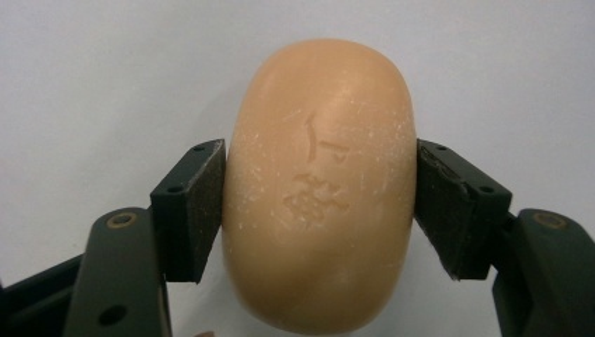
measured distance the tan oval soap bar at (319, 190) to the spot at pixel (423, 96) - 3.2 inches.
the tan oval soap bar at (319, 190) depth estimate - 3.2 inches.
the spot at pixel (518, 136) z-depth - 5.2 inches.
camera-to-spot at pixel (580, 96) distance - 5.3 inches.
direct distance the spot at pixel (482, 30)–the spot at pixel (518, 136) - 2.0 inches.
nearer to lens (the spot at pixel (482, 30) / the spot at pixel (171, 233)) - The spot at pixel (171, 233).
